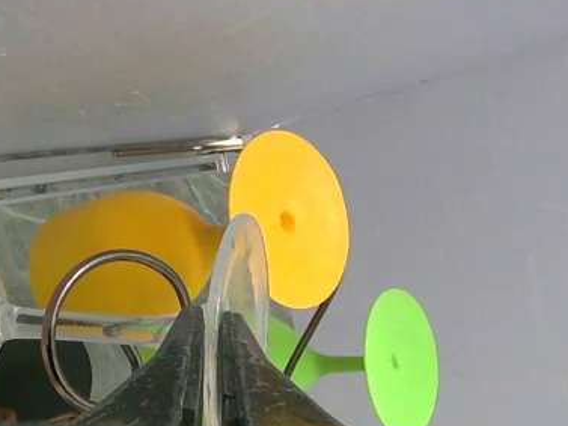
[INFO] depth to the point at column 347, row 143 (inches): 27.5
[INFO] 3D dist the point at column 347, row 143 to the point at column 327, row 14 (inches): 16.0
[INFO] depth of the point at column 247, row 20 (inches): 10.8
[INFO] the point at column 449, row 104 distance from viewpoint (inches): 24.4
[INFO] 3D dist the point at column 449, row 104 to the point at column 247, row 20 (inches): 15.3
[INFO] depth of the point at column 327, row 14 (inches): 11.7
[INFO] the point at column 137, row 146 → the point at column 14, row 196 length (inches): 6.4
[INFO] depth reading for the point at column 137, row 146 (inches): 24.8
